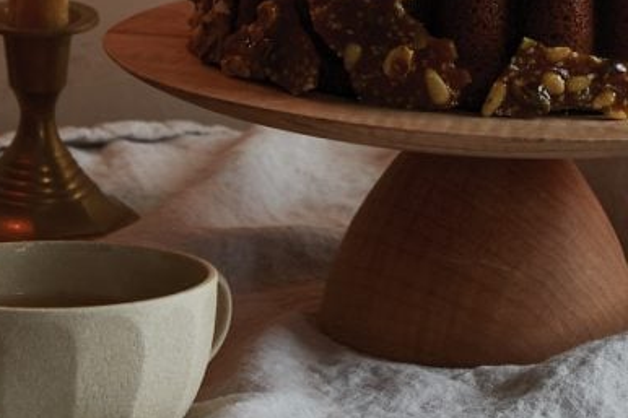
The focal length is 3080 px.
The ceramic cup at pixel (x=61, y=343) or the brass candlestick at pixel (x=33, y=152), farther from camera? Reply in plain English.
=> Of the ceramic cup at pixel (x=61, y=343) and the brass candlestick at pixel (x=33, y=152), the more remote from the camera is the brass candlestick.
Tell me the distance from the viewpoint to the toffee brittle piece at pixel (x=383, y=44). Reply in plain English.
=> By my estimate, the toffee brittle piece at pixel (x=383, y=44) is 988 millimetres from the camera.
Figure out the length of the brass candlestick at pixel (x=33, y=152). Reply in plain English.
=> From one end to the other, the brass candlestick at pixel (x=33, y=152) is roughly 92 millimetres.
